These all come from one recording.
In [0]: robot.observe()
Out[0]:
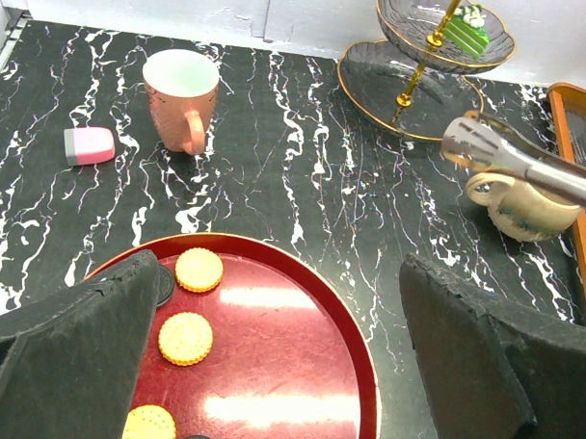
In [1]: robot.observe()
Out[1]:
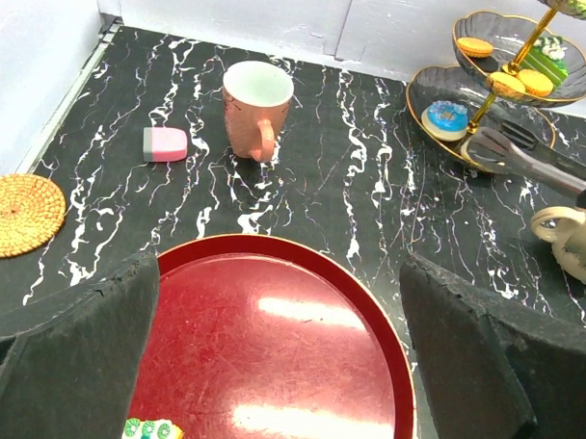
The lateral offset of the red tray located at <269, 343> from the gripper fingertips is 1.2 centimeters left.
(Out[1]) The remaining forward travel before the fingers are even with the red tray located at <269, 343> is 7.9 centimeters.
